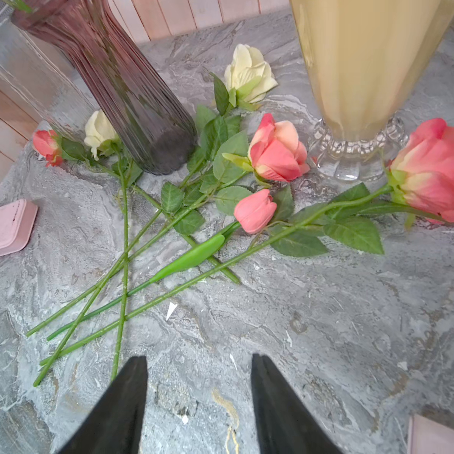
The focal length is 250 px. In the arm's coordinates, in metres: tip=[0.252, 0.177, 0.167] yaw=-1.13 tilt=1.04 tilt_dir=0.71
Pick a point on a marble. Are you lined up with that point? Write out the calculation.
Marble: at (362, 314)
Spot straight below the gripper: (277, 376)
Error right in the image ≈ 0.077 m
Error up in the image ≈ 0.043 m
Image right, in the arm's axes = (cos(yaw), sin(yaw)) = (cos(-1.13), sin(-1.13)) = (0.427, -0.904)
Image up, in the arm's axes = (-sin(yaw), cos(yaw)) = (0.904, 0.427)
Move = error right * image right + error up * image up = 0.077 * (0.427, -0.904) + 0.043 * (0.904, 0.427) = (0.072, -0.051) m
Goal = tip + move = (0.252, 0.177) + (0.072, -0.051) = (0.324, 0.126) m
Length of the move = sqrt(0.072^2 + (-0.051)^2) = 0.088 m
Lined up (within 0.02 m)? 0.088 >= 0.02, so no
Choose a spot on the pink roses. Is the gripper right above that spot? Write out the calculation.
Pink roses: at (279, 153)
Spot straight below the gripper: (277, 376)
Error right in the image ≈ 0.036 m
Error up in the image ≈ 0.183 m
Image right, in the arm's axes = (cos(yaw), sin(yaw)) = (cos(-1.13), sin(-1.13)) = (0.427, -0.904)
Image up, in the arm's axes = (-sin(yaw), cos(yaw)) = (0.904, 0.427)
Move = error right * image right + error up * image up = 0.036 * (0.427, -0.904) + 0.183 * (0.904, 0.427) = (0.181, 0.046) m
Goal = tip + move = (0.252, 0.177) + (0.181, 0.046) = (0.433, 0.223) m
Length of the move = sqrt(0.181^2 + 0.046^2) = 0.187 m
Lined up (within 0.02 m)? 0.187 >= 0.02, so no
